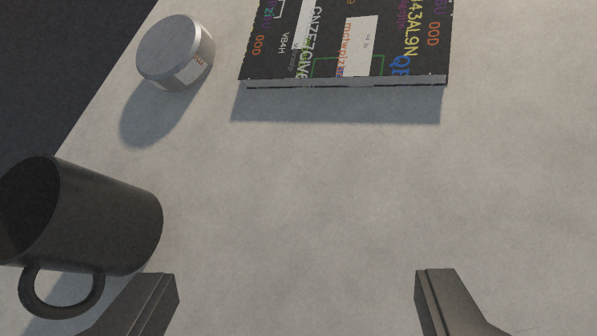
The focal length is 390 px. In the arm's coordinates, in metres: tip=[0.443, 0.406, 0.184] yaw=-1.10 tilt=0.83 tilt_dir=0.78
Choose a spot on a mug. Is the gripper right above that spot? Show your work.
Mug: pixel (77, 231)
Where the gripper would land if lowered straight down: (409, 302)
Offset right in the image ≈ -0.233 m
Offset up in the image ≈ 0.052 m
Image right, in the arm's axes = (cos(yaw), sin(yaw)) = (cos(-1.10), sin(-1.10)) = (0.454, -0.891)
Image up, in the arm's axes = (-sin(yaw), cos(yaw)) = (0.891, 0.454)
Move = offset right · image right + offset up · image up = -0.233 · (0.454, -0.891) + 0.052 · (0.891, 0.454) = (-0.059, 0.231) m
Goal = tip + move = (0.443, 0.406) + (-0.059, 0.231) = (0.384, 0.637) m
Length of the move = √((-0.059)² + 0.231²) = 0.238 m
Lined up (within 0.02 m)? 0.238 ≥ 0.02, so no
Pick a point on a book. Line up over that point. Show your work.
Book: pixel (355, 24)
Where the gripper would land if lowered straight down: (409, 302)
Offset right in the image ≈ -0.026 m
Offset up in the image ≈ 0.241 m
Image right, in the arm's axes = (cos(yaw), sin(yaw)) = (cos(-1.10), sin(-1.10)) = (0.454, -0.891)
Image up, in the arm's axes = (-sin(yaw), cos(yaw)) = (0.891, 0.454)
Move = offset right · image right + offset up · image up = -0.026 · (0.454, -0.891) + 0.241 · (0.891, 0.454) = (0.203, 0.133) m
Goal = tip + move = (0.443, 0.406) + (0.203, 0.133) = (0.646, 0.539) m
Length of the move = √(0.203² + 0.133²) = 0.243 m
Lined up before the move (within 0.02 m)? 0.243 ≥ 0.02, so no
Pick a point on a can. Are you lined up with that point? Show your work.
Can: pixel (175, 53)
Where the gripper would land if lowered straight down: (409, 302)
Offset right in the image ≈ -0.216 m
Offset up in the image ≈ 0.246 m
Image right, in the arm's axes = (cos(yaw), sin(yaw)) = (cos(-1.10), sin(-1.10)) = (0.454, -0.891)
Image up, in the arm's axes = (-sin(yaw), cos(yaw)) = (0.891, 0.454)
Move = offset right · image right + offset up · image up = -0.216 · (0.454, -0.891) + 0.246 · (0.891, 0.454) = (0.121, 0.304) m
Goal = tip + move = (0.443, 0.406) + (0.121, 0.304) = (0.564, 0.710) m
Length of the move = √(0.121² + 0.304²) = 0.327 m
Lined up (within 0.02 m)? 0.327 ≥ 0.02, so no
